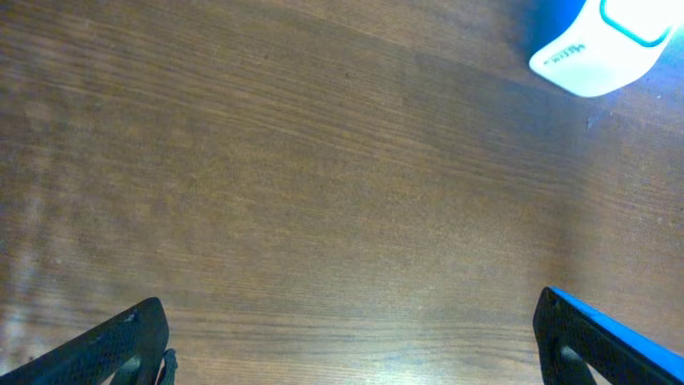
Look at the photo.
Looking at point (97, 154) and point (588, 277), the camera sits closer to point (97, 154).
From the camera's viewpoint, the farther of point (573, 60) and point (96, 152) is point (573, 60).
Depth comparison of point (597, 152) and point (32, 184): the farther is point (597, 152).
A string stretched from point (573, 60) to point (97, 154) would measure 402 mm.
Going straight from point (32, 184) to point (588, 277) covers 490 mm.
